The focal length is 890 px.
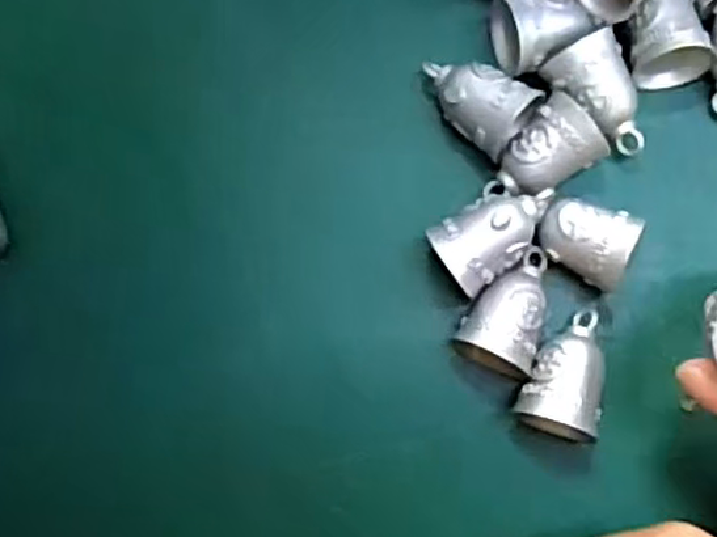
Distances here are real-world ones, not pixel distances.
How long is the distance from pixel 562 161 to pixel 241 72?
111 millimetres

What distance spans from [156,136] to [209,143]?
18 mm

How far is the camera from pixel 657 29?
0.872ft

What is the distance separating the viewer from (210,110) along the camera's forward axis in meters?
0.299

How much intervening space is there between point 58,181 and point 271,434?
0.110m

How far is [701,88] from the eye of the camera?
0.921 feet

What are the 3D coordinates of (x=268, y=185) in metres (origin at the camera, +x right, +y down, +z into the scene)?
(-0.030, -0.028, 0.297)

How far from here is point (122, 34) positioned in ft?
0.984

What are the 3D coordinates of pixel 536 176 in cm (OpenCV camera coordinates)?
(5.3, -2.7, 26.5)

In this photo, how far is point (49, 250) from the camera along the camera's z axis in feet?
0.974

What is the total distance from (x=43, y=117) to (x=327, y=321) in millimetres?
116

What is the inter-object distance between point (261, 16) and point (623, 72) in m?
0.119

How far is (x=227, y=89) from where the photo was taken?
299 mm

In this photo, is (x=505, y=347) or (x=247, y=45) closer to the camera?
(x=505, y=347)

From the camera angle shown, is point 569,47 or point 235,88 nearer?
point 569,47

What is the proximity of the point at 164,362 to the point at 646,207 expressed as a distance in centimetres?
16.3

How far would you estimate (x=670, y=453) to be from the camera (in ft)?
0.894

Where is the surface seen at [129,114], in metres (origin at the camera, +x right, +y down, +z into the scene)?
(-0.077, -0.052, 0.299)

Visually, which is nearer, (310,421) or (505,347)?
(505,347)

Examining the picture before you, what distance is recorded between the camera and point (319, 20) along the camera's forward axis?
0.296 m

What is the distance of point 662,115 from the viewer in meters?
0.283
